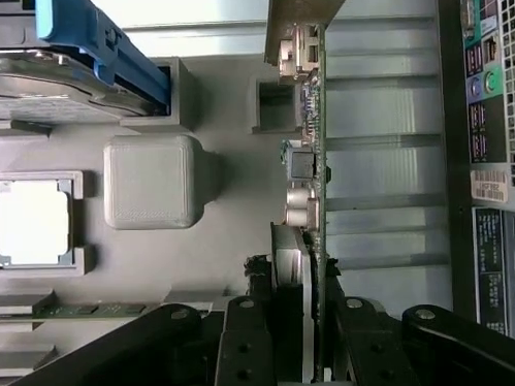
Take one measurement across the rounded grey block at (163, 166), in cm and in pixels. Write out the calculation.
Real size ~ 2.9 cm
Edges: (163, 132), (163, 229)
Apparent size = 229 - 132 = 97 px
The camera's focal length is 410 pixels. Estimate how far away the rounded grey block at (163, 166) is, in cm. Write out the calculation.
Depth = focal length * real size / apparent size = 410 * 2.9 / 97 = 12.3 cm
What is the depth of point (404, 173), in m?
0.267
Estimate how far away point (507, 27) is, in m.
0.213
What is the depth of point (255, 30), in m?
0.270
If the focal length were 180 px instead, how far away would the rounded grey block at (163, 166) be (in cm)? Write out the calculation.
Depth = focal length * real size / apparent size = 180 * 2.9 / 97 = 5.4 cm
